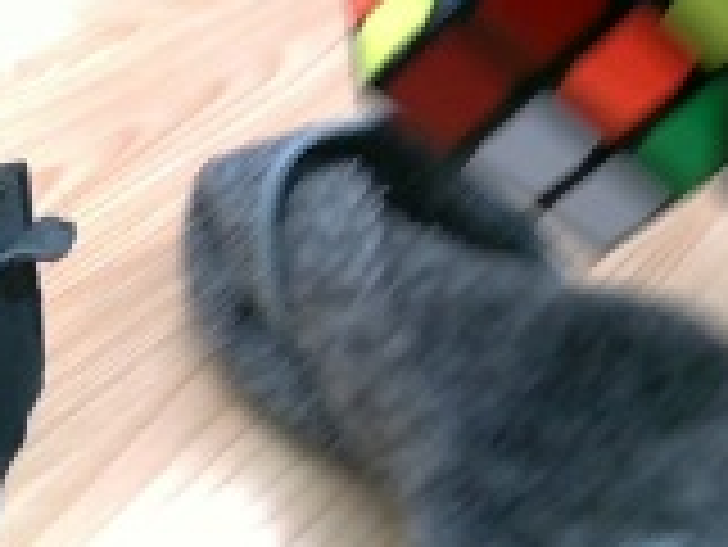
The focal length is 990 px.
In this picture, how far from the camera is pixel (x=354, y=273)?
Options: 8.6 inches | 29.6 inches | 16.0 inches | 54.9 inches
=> 8.6 inches
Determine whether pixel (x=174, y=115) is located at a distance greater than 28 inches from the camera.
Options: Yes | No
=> No
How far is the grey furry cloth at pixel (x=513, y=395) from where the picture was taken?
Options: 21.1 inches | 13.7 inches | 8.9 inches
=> 8.9 inches
